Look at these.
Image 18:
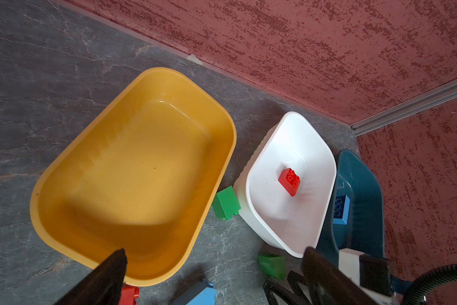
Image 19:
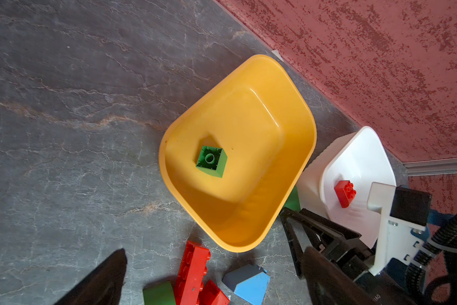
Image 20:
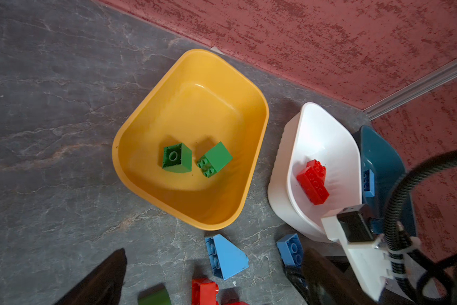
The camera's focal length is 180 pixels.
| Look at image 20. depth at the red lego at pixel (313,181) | 357 millimetres |
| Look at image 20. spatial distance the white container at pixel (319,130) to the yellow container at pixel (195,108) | 291 millimetres |
